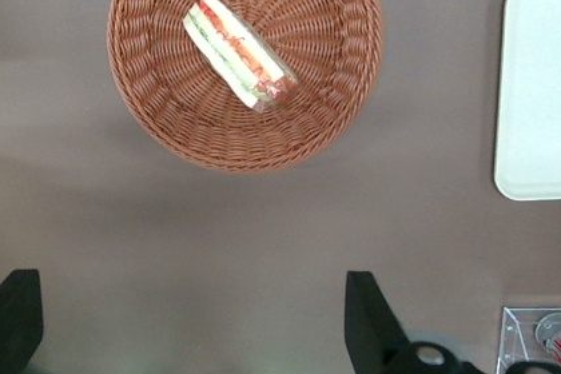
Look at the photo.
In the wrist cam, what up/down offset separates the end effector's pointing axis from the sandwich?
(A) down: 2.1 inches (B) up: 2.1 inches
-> B
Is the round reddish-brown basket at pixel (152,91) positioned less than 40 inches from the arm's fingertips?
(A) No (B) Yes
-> B
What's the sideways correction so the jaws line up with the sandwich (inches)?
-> Right: 0.5 inches.
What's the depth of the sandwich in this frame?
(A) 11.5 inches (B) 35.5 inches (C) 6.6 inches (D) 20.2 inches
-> D
